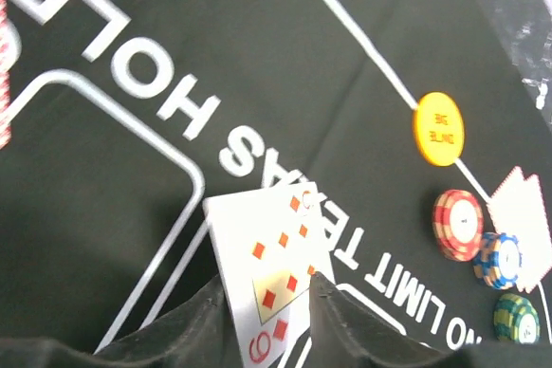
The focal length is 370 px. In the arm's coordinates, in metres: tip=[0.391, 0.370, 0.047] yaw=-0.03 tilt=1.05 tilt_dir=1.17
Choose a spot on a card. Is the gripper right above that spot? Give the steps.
Card: at (267, 236)
Spot straight below the gripper: (269, 280)
Offset right in the picture ≈ -0.004 m
Offset up in the picture ≈ 0.018 m
Picture right, in the arm's axes = (cos(yaw), sin(yaw)) = (cos(-0.03), sin(-0.03)) = (1.000, -0.030)
Picture up, in the arm's axes = (-sin(yaw), cos(yaw)) = (0.030, 1.000)
Move = offset right × picture right + offset up × picture up = -0.004 × (1.000, -0.030) + 0.018 × (0.030, 1.000) = (-0.003, 0.018) m
Goal = tip + move = (0.391, 0.370) + (-0.003, 0.018) = (0.388, 0.388) m
Distance to move = √((-0.003)² + 0.018²) = 0.018 m
Lined up (within 0.02 m)? 0.018 < 0.02, so yes
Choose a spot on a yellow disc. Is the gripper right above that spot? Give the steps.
Yellow disc: at (438, 120)
Spot straight below the gripper: (269, 280)
Offset right in the picture ≈ 0.142 m
Offset up in the picture ≈ 0.100 m
Picture right, in the arm's axes = (cos(yaw), sin(yaw)) = (cos(-0.03), sin(-0.03)) = (1.000, -0.030)
Picture up, in the arm's axes = (-sin(yaw), cos(yaw)) = (0.030, 1.000)
Move = offset right × picture right + offset up × picture up = 0.142 × (1.000, -0.030) + 0.100 × (0.030, 1.000) = (0.145, 0.096) m
Goal = tip + move = (0.391, 0.370) + (0.145, 0.096) = (0.536, 0.466) m
Distance to move = √(0.145² + 0.096²) = 0.174 m
Lined up (within 0.02 m)? 0.174 ≥ 0.02, so no
